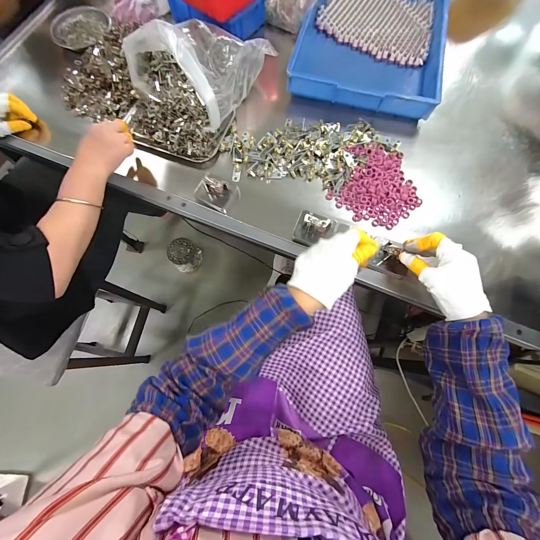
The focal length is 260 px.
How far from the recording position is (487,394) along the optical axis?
0.294 meters

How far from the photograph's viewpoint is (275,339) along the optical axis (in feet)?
1.019

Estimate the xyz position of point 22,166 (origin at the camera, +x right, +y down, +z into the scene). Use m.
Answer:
(-0.570, -0.238, 0.597)

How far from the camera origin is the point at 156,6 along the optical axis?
0.614 meters

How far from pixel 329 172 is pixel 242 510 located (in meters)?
0.474

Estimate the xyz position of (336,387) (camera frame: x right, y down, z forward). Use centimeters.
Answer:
(10.7, 19.1, 41.9)

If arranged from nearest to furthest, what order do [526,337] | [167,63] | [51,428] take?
[526,337]
[167,63]
[51,428]

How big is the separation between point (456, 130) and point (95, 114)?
723mm

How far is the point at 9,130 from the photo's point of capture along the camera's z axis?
20.39 inches

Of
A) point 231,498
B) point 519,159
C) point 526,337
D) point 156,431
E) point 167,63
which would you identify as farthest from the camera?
point 167,63

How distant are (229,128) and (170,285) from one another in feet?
2.836

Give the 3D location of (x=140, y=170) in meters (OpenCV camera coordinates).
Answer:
(-0.277, -0.213, 0.554)

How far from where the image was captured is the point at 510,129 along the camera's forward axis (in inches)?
20.18

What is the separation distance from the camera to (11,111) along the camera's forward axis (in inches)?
19.75

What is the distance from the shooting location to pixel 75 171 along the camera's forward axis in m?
0.394

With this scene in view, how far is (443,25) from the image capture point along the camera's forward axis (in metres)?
0.542

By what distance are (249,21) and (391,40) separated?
12.40 inches

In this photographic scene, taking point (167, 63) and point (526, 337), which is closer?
point (526, 337)

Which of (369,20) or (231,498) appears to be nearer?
(231,498)

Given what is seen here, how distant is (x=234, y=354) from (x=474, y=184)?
51.7 cm

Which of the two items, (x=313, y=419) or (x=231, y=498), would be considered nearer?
(x=231, y=498)

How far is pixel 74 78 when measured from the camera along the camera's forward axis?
54.4 cm

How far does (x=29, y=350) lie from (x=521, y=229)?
95.2cm
